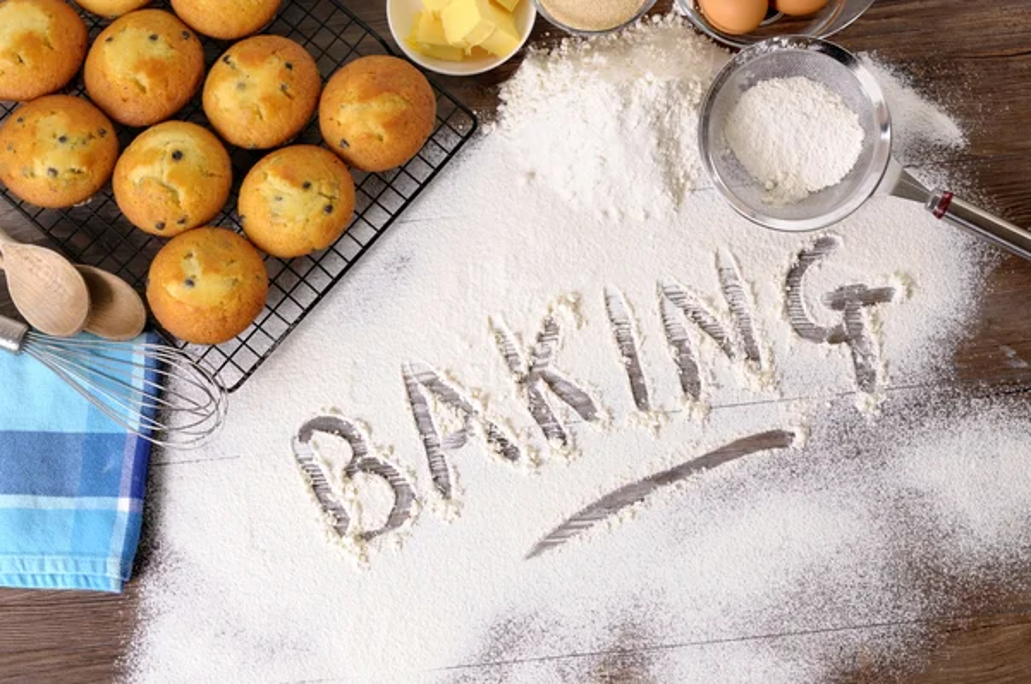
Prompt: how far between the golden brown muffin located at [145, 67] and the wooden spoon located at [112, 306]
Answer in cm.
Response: 14.0 cm

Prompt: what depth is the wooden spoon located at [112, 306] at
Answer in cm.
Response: 79.9 cm

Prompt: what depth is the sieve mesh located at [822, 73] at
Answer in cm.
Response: 82.2 cm

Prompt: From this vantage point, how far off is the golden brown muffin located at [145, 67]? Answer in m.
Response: 0.771 m

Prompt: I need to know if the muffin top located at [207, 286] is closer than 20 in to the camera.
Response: no

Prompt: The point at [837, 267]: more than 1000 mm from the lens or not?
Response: no

